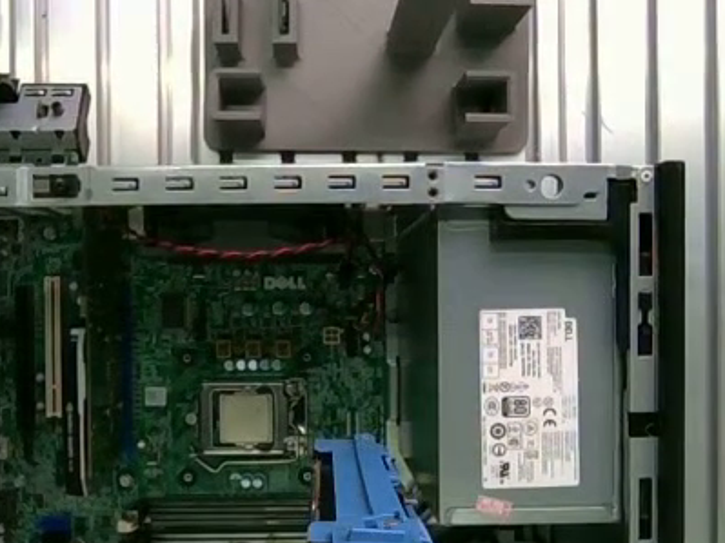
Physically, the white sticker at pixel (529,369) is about 7.7cm in length.
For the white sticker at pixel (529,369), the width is 4.2cm.
